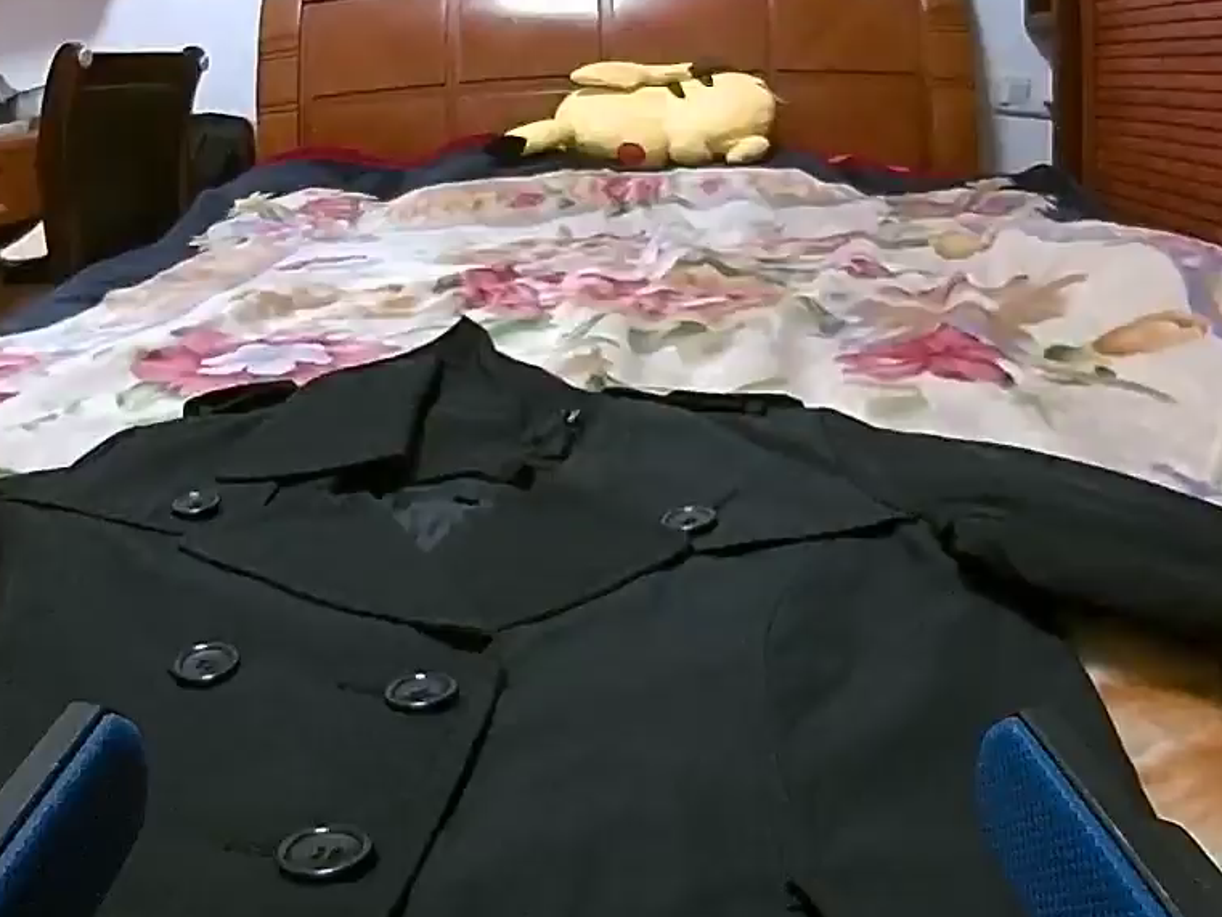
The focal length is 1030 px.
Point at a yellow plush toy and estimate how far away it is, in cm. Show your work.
Position in the image: (644, 116)
Edges: (557, 110), (772, 121)
Apparent span = sqrt((772 - 557)**2 + (121 - 110)**2) = 215 px
Actual span ~ 33.7 cm
Distance = focal length * actual span / apparent span = 1030 * 33.7 / 215 = 161.4 cm
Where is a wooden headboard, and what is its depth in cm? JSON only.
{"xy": [394, 58], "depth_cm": 173.2}
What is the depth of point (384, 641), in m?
0.307
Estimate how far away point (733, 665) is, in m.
0.289
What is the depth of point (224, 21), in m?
1.807
